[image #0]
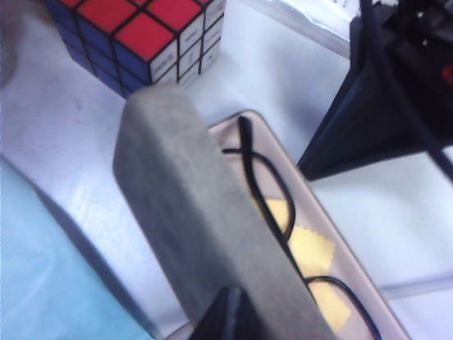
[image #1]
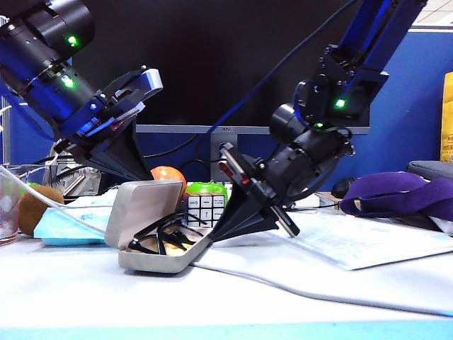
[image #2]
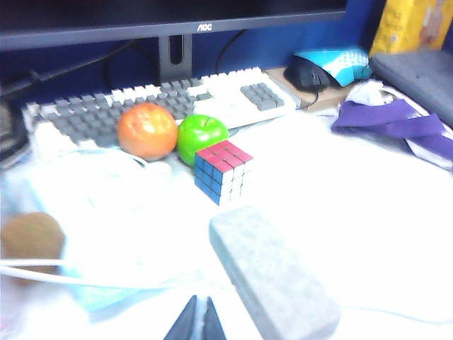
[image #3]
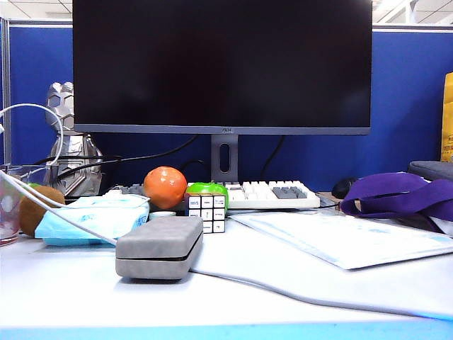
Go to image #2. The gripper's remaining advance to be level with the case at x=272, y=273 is 15.9 cm.
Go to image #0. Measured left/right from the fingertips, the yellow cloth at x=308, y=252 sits 2.8 cm to the right.
